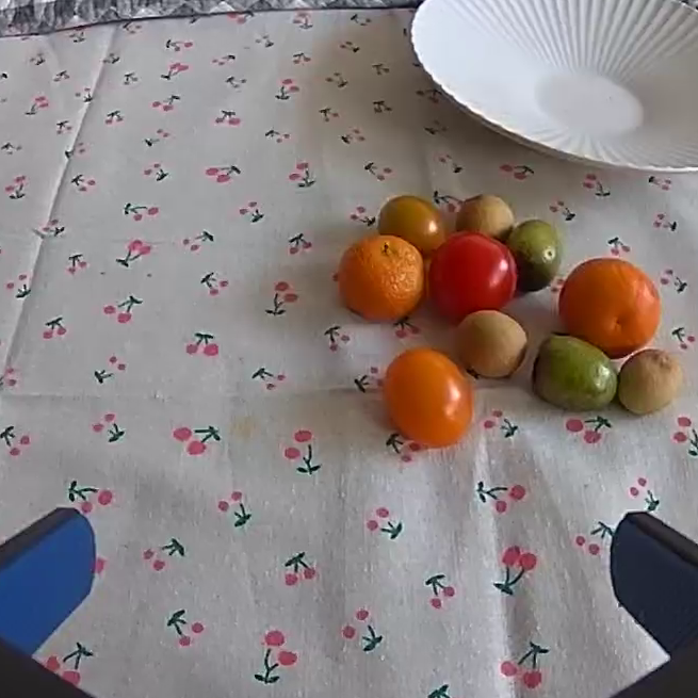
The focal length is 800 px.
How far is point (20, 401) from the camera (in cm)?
31.3
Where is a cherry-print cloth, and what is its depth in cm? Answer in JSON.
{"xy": [46, 275], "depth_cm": 35.9}
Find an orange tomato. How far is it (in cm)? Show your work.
Position in the image: (425, 390)
Endpoints: (384, 375), (470, 418)
Size in pixels = sqrt((470 - 384)^2 + (418 - 375)^2) = 96 px
Physical size: about 3.6 cm
Distance = focal length * physical size / size in pixels = 800 * 3.6 / 96 = 30.0 cm
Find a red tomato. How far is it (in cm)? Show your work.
Position in the image: (472, 271)
Endpoints: (428, 286), (514, 259)
Size in pixels = sqrt((514 - 428)^2 + (286 - 259)^2) = 90 px
Physical size: about 3.8 cm
Distance = focal length * physical size / size in pixels = 800 * 3.8 / 90 = 33.8 cm
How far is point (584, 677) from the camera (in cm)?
24.1
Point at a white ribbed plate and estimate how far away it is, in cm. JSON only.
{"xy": [585, 68], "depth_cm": 46.7}
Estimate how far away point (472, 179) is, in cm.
40.2
